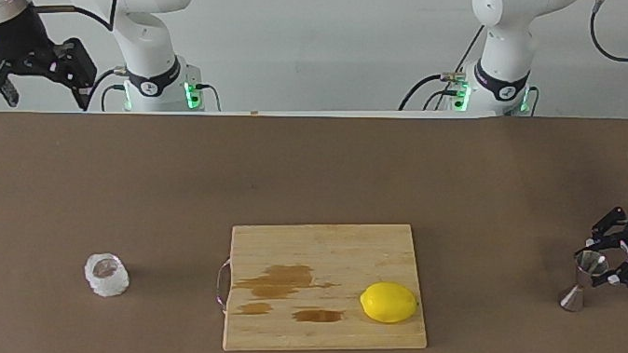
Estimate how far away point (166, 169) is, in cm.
116.1
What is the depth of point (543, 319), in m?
0.966
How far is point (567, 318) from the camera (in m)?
0.967
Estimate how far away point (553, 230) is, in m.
1.075
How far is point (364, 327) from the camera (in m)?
0.938
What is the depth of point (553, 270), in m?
1.020
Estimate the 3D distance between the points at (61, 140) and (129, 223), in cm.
28.4
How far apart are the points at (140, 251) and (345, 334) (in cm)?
40.4
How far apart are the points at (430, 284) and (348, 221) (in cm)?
19.6
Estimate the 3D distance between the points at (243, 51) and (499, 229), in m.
1.129
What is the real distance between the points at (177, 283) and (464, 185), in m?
0.585
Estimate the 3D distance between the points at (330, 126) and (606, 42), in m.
1.163
